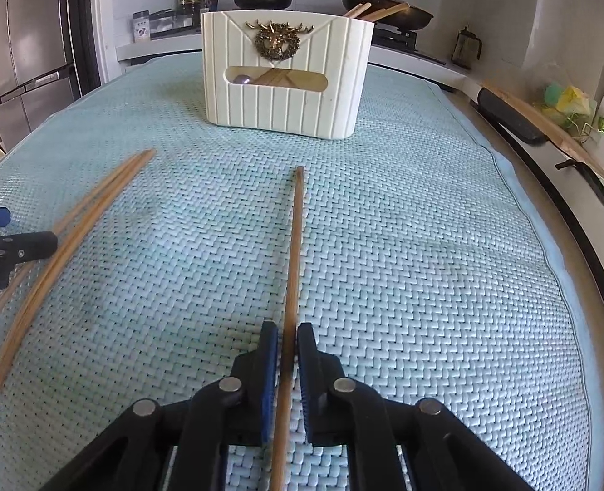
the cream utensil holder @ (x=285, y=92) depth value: 227mm
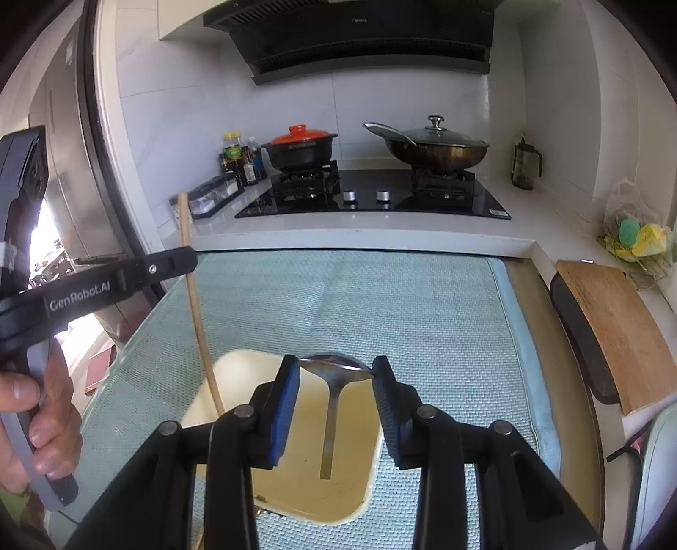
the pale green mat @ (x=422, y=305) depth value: 418mm
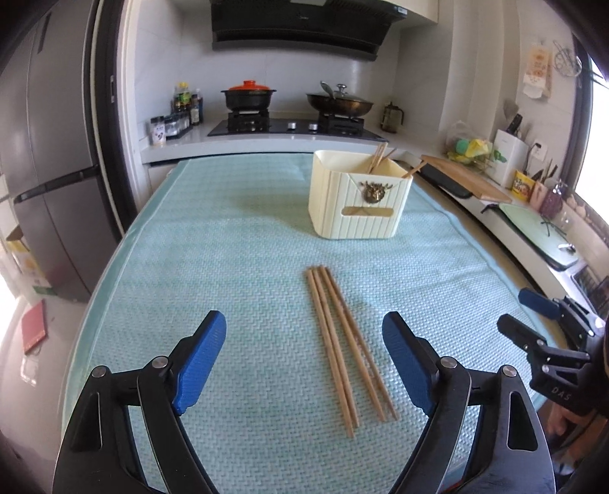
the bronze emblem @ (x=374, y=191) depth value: 344mm
